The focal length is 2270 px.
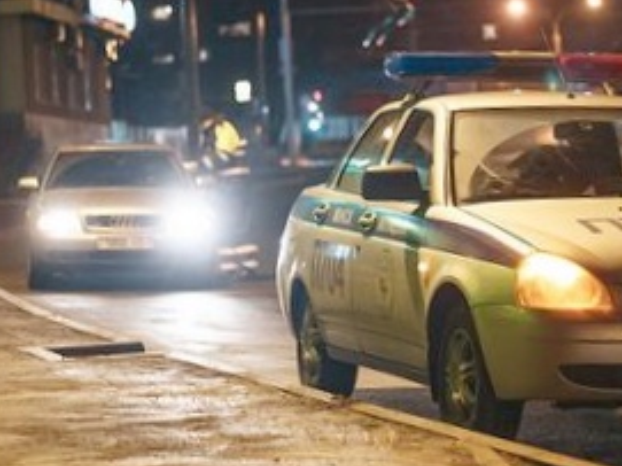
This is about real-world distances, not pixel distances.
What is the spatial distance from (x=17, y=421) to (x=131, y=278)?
13.7 m

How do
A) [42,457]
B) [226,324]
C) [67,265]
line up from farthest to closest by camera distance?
[67,265]
[226,324]
[42,457]

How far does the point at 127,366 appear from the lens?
12.4 meters

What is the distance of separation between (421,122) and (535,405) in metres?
1.56

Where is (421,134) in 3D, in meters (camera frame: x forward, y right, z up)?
(11.02, 0.53, 0.48)

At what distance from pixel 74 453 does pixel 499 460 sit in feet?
5.62

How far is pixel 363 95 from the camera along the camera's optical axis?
19785 millimetres

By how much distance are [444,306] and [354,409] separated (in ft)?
1.95

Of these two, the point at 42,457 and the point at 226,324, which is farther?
the point at 226,324

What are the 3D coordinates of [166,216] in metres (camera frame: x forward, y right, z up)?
(22.03, -1.40, 0.16)

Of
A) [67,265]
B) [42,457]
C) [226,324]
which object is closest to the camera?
[42,457]

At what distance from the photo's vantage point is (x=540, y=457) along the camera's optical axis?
328 inches

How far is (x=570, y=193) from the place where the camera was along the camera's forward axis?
10224 millimetres

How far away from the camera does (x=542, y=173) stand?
10314 mm

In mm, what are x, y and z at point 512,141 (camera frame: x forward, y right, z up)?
(10441, 929, 422)

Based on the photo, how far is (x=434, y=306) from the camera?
992 cm

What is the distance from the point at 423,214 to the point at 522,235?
0.93m

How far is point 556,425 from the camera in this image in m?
10.6

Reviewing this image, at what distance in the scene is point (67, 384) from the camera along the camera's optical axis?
11528 millimetres

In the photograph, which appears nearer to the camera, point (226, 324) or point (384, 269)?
point (384, 269)

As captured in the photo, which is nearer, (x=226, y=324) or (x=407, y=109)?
(x=407, y=109)

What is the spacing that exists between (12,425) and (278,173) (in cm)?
5141

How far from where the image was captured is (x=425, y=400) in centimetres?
1177
